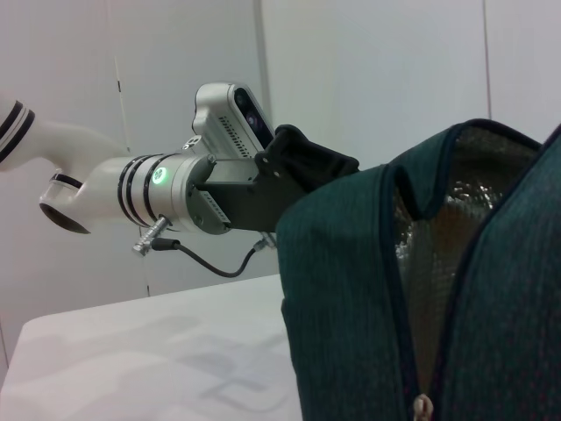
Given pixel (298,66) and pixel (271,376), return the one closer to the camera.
Pixel (271,376).
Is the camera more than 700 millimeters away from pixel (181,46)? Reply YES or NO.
YES.
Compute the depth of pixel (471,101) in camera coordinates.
Approximately 674 millimeters.
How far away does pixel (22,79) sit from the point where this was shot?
Approximately 1199 millimeters.
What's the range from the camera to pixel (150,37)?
Approximately 1259 millimeters.
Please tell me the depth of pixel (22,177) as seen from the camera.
Approximately 1255 millimeters.
